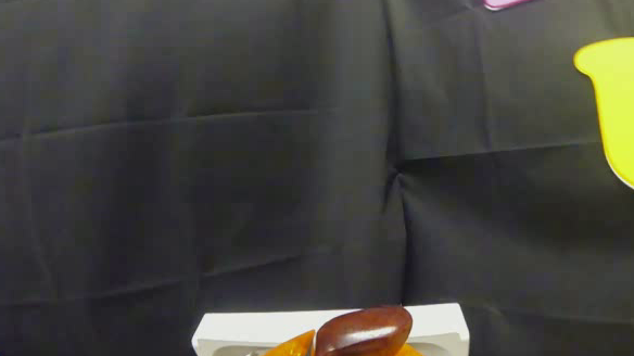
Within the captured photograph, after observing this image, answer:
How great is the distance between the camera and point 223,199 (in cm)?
77.5

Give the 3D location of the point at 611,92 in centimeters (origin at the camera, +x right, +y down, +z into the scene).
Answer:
(47.7, -16.3, 40.0)

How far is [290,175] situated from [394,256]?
32.9 centimetres

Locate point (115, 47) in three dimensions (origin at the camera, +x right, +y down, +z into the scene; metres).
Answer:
(-0.457, -0.333, 0.638)

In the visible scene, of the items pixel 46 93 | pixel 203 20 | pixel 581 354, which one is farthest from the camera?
pixel 203 20

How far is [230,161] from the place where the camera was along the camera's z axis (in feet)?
2.55

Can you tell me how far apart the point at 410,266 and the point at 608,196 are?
0.45m

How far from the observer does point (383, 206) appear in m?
0.76

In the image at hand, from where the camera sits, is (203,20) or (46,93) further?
(203,20)

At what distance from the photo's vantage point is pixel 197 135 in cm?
74.3

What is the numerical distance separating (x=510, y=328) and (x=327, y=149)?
610 millimetres

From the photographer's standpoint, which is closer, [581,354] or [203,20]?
[581,354]

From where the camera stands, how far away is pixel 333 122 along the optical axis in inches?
32.05

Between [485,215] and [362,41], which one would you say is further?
[362,41]

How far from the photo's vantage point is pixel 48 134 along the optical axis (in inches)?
22.89

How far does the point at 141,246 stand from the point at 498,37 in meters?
0.89

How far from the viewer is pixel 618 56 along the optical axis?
0.37 metres

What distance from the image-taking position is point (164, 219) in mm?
716

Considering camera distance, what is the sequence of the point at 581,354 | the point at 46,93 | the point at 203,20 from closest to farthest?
the point at 581,354 → the point at 46,93 → the point at 203,20

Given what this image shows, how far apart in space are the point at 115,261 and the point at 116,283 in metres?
0.06

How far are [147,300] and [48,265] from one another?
0.26m

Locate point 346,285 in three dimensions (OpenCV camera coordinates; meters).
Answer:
(0.071, 0.298, 0.811)

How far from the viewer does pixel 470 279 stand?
0.61 m
